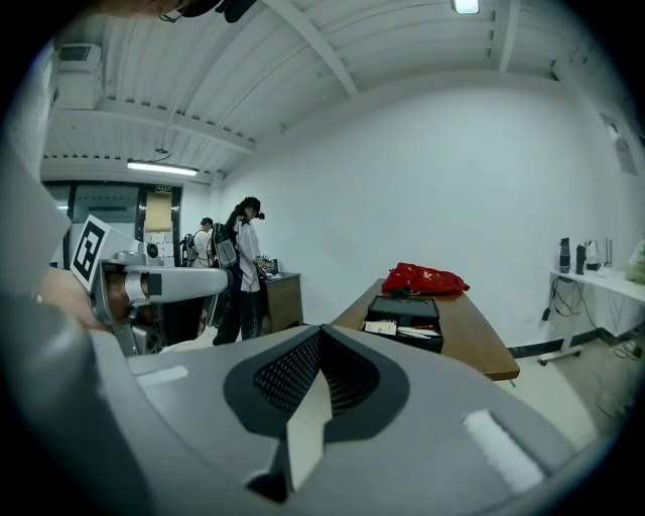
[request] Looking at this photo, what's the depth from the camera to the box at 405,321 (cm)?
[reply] 44.9 cm
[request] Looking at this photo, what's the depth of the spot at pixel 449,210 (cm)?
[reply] 94.0 cm
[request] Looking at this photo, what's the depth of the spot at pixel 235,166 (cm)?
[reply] 256.5 cm
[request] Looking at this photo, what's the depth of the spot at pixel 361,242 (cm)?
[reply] 135.7 cm
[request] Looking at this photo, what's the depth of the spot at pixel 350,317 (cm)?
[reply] 61.4 cm
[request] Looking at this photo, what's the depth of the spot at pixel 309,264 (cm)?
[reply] 169.9 cm
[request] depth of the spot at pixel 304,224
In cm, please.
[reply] 169.3 cm
